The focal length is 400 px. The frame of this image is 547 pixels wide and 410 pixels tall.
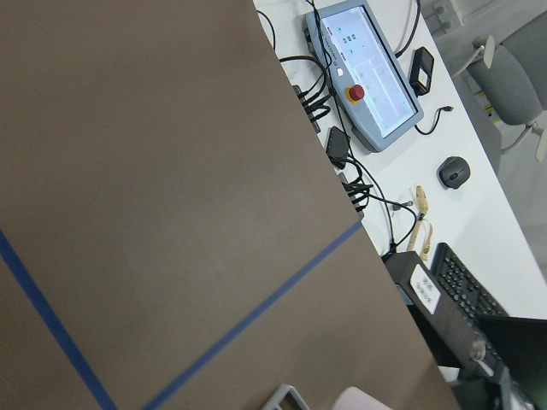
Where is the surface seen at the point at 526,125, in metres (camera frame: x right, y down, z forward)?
(1.225, -0.382, 1.913)

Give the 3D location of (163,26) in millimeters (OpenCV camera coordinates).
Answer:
(-129, -207, 461)

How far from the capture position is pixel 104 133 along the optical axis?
395 mm

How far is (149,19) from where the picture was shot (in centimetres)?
45.1

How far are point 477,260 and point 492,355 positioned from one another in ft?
0.745

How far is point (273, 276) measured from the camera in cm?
48.0

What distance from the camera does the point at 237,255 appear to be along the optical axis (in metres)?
0.455

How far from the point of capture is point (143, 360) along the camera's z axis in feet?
1.223

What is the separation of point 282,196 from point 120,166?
0.667ft

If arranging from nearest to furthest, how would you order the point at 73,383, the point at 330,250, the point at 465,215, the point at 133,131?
the point at 73,383 < the point at 133,131 < the point at 330,250 < the point at 465,215

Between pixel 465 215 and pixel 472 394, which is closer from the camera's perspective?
pixel 472 394

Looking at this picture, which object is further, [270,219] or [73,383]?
[270,219]

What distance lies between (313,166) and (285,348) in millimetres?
245

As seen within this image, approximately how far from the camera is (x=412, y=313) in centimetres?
70.3

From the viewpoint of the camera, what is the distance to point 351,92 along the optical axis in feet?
2.437

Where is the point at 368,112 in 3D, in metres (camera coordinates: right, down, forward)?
(0.186, -0.180, 0.778)

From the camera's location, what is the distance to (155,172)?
1.372ft

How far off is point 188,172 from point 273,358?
234mm

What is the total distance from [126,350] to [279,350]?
0.579ft

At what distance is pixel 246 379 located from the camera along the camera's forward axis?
430 mm

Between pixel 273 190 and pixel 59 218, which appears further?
pixel 273 190

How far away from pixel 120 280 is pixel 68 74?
0.681 ft

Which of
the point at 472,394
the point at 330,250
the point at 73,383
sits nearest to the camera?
the point at 73,383
